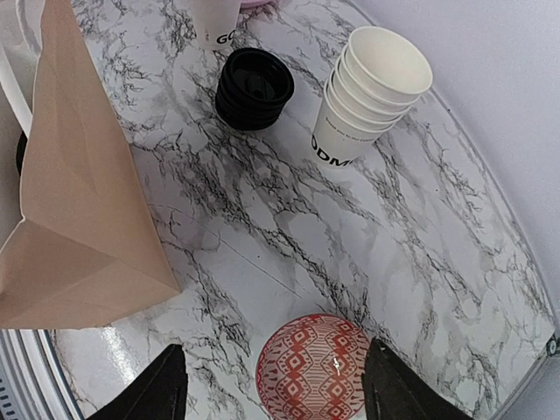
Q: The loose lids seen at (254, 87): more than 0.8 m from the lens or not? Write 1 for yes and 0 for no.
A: 0
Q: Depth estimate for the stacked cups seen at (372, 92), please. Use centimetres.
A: Estimated at 23.9 cm.
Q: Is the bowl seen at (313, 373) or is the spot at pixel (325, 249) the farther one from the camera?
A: Probably the spot at pixel (325, 249).
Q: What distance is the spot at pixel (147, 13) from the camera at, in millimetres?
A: The spot at pixel (147, 13) sits about 465 mm away.
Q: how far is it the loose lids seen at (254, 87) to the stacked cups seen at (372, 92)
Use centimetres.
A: approx 15.6 cm
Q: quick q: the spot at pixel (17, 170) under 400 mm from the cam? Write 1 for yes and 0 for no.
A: 1
